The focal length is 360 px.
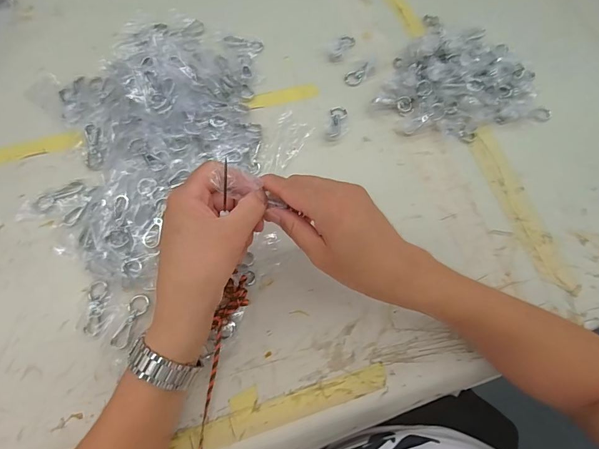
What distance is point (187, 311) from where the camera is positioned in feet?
0.904

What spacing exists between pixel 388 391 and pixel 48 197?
442mm

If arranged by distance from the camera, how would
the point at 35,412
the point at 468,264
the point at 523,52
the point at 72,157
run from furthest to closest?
the point at 523,52 → the point at 72,157 → the point at 468,264 → the point at 35,412

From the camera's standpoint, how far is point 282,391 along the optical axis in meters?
0.352

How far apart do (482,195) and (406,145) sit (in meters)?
0.118

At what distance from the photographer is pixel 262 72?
1.708 ft

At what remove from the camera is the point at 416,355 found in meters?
0.370

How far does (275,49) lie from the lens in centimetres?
54.9

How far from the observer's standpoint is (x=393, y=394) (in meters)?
0.353

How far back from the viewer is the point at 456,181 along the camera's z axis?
0.463 m

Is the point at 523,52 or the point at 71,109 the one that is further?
the point at 523,52

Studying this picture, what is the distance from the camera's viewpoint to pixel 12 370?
0.349 meters

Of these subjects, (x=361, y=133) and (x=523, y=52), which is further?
(x=523, y=52)

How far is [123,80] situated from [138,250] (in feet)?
0.719

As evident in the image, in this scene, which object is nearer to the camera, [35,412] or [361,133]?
[35,412]

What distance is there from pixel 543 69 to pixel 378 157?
39.7 cm

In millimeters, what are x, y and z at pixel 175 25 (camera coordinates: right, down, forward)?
(-185, -298, 539)

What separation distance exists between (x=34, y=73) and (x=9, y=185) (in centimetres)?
17.8

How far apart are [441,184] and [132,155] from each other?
381 mm

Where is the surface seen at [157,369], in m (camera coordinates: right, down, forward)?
(-0.109, 0.111, 0.273)

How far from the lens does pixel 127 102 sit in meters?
0.461

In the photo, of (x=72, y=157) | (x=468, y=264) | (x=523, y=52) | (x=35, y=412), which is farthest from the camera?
(x=523, y=52)

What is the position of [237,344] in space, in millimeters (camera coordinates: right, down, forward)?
(-65, 126, 372)
